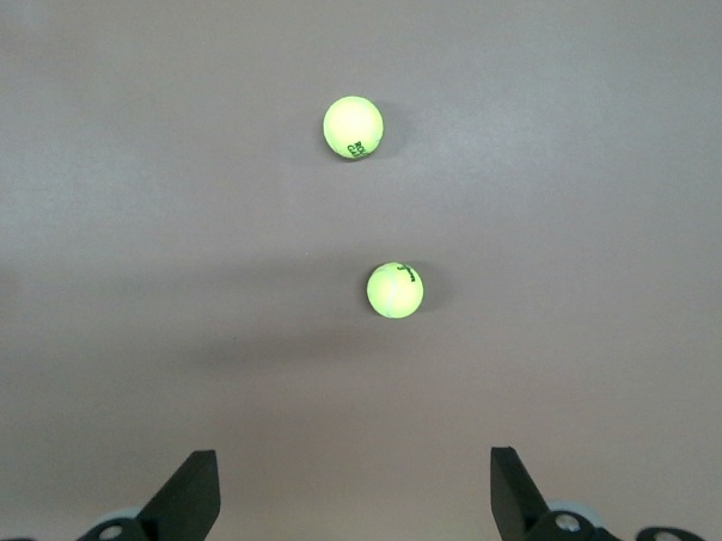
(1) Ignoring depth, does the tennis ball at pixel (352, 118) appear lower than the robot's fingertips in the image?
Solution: No.
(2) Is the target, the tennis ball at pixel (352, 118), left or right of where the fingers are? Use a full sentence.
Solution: In the photo, the tennis ball at pixel (352, 118) is found to the left of the gripper.
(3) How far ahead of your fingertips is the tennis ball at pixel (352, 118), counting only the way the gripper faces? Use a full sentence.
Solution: Ignoring sideways offset, the tennis ball at pixel (352, 118) is ahead of the fingertips along the gripper's pointing direction by 0.354 metres.
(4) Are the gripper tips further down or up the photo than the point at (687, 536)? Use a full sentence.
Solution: In the photo, the gripper tips appear further up.
